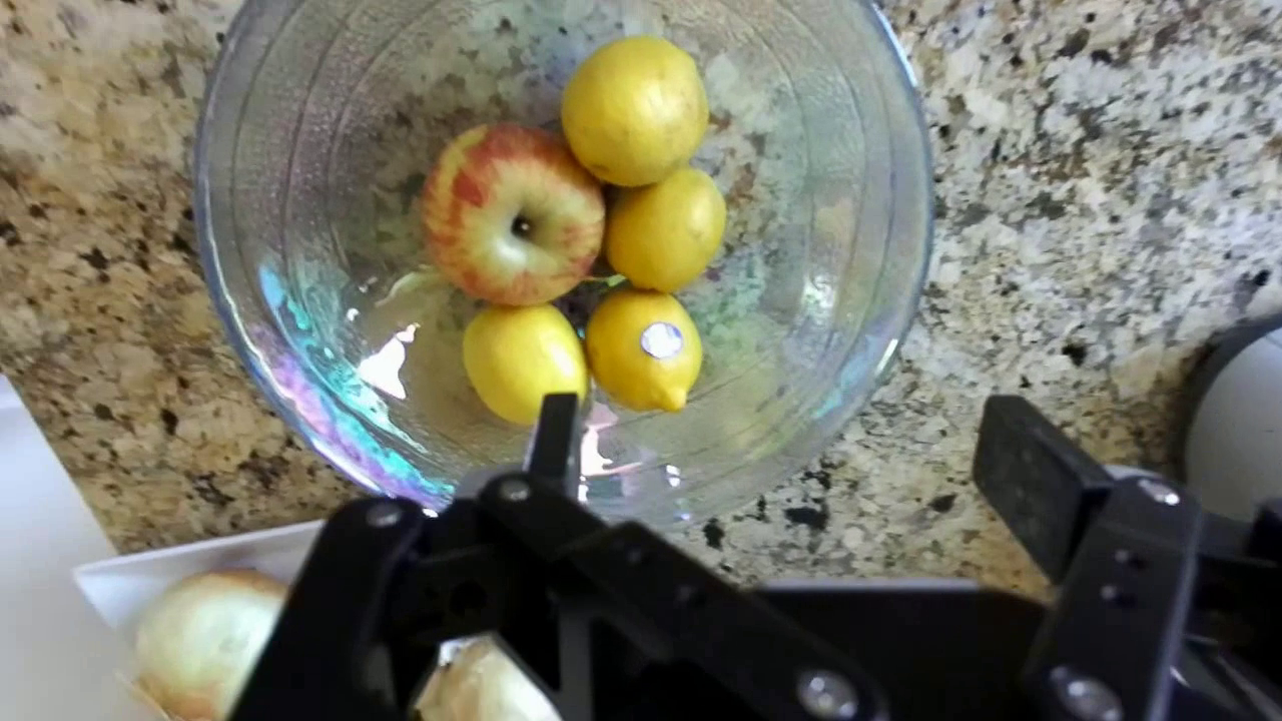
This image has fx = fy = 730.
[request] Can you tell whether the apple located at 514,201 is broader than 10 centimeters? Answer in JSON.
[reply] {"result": false}
